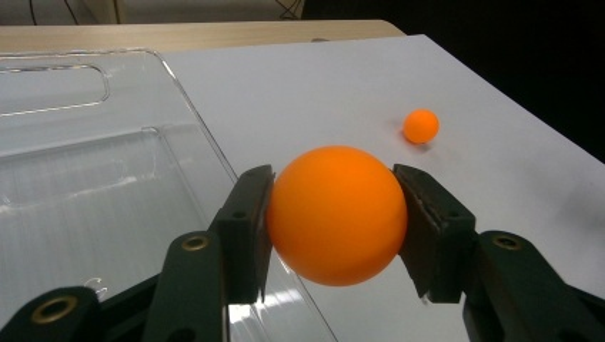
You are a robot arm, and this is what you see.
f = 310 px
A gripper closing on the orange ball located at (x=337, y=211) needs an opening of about 1.4 inches.
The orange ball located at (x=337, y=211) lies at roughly 2.7 inches from the camera.
